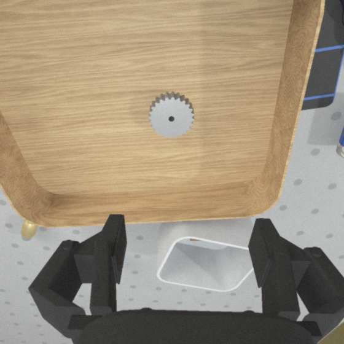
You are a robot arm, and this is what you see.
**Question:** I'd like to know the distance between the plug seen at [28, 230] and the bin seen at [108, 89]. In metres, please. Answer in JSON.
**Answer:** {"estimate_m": 0.250}

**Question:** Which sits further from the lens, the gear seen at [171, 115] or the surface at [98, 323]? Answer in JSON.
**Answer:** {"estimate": "gear seen at [171, 115]"}

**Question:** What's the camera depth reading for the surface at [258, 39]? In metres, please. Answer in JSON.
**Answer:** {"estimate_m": 0.266}

